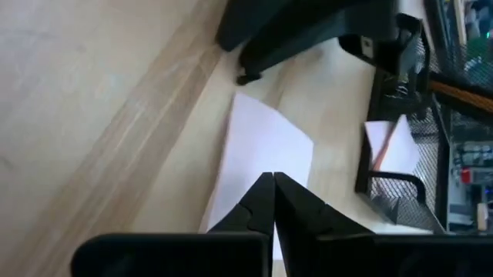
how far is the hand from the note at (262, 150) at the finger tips approx 37 mm
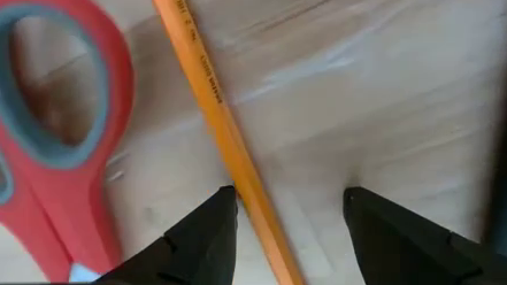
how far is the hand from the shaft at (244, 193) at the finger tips approx 17 mm
